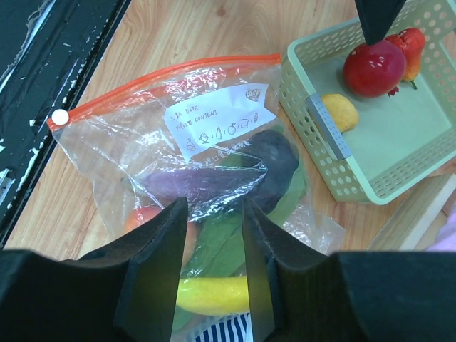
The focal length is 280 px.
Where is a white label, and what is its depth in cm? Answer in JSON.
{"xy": [212, 117], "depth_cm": 27.6}
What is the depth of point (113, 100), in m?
0.280
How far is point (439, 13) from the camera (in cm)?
40.7
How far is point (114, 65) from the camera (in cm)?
34.3
